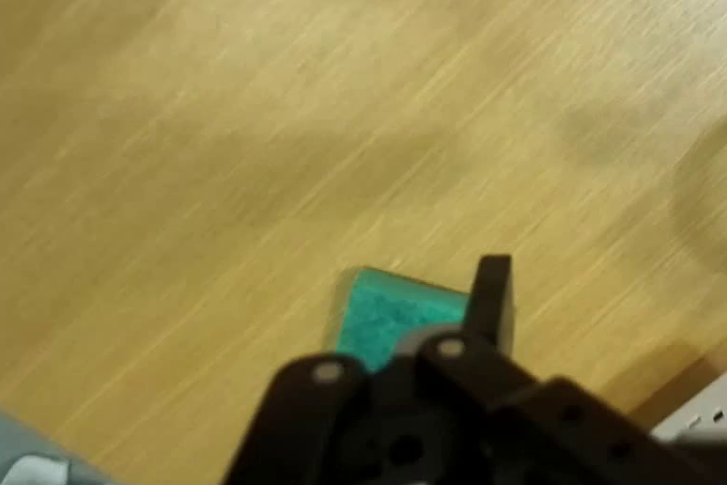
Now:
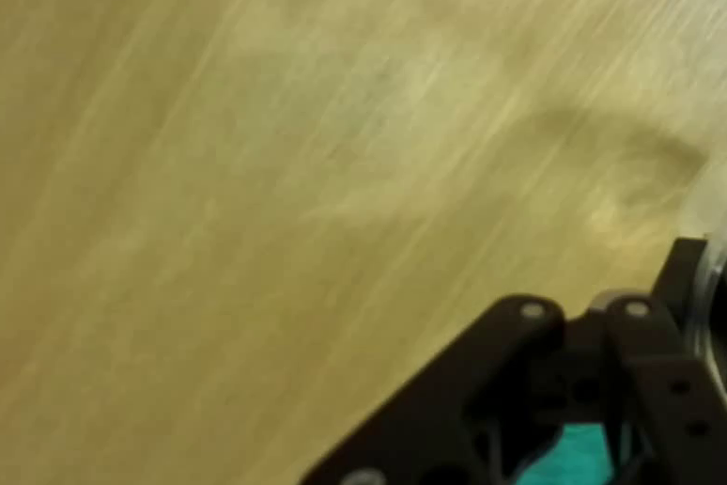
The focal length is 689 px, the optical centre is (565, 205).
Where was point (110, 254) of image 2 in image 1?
[86, 118]
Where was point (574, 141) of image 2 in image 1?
[506, 94]
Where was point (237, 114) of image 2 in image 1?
[226, 19]
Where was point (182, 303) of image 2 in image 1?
[145, 172]
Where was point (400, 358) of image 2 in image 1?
[331, 248]
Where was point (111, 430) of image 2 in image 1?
[56, 273]
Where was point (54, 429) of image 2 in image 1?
[1, 265]
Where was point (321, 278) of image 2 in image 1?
[275, 171]
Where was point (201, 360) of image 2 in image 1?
[153, 224]
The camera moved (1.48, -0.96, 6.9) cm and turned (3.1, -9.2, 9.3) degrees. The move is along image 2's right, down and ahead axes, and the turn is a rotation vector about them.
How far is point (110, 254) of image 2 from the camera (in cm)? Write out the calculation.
Match in image 1: (86, 118)
Lens distortion: small
Corrected for the turn = (86, 118) rotated by (-3.1, 9.2, -9.3) degrees = (231, 224)
Disparity in x = 231 - 110 = 121 px
Pixels from centre = 231 - 565 = -334 px
Depth = (focal length · move right - pixels from centre · move ahead) / disparity = (689 · 1.48 - (-334) · 6.9) / 121 = (1019.72 - (-2304.6)) / 121 = 3324.32 / 121 = 27.5 cm
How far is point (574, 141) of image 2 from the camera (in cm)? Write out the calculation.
Match in image 1: (506, 94)
Lens distortion: small
Corrected for the turn = (506, 94) rotated by (-3.1, 9.2, -9.3) degrees = (602, 134)
Disparity in x = 602 - 574 = 28 px
Pixels from centre = 602 - 565 = 37 px
Depth = (focal length · move right - pixels from centre · move ahead) / disparity = (689 · 1.48 - 37 · 6.9) / 28 = (1019.72 - 255.3) / 28 = 764.42 / 28 = 27.3 cm
